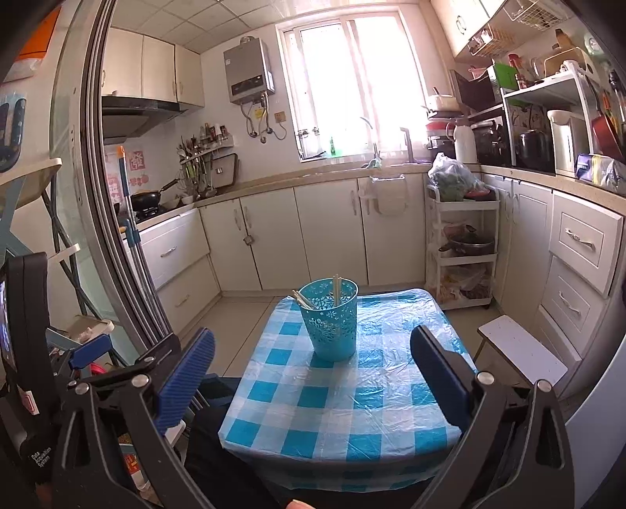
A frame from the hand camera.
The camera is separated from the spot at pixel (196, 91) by 156 cm.
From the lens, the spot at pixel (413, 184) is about 119 cm away.
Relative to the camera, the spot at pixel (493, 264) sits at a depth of 102 cm.
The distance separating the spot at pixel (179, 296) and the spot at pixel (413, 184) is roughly 154 cm.
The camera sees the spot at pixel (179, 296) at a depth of 135 cm.
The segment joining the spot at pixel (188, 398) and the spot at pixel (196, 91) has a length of 238 cm.
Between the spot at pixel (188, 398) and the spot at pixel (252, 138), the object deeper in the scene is the spot at pixel (252, 138).
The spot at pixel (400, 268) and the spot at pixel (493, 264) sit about 58 cm from each other.
